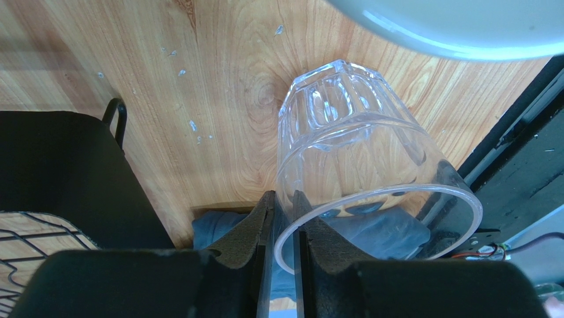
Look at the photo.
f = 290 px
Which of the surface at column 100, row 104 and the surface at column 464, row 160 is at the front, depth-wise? the surface at column 100, row 104
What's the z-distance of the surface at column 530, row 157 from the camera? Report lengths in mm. about 239 mm
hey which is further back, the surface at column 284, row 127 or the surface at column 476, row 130 the surface at column 476, row 130
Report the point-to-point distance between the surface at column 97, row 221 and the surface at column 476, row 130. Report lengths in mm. about 243 mm
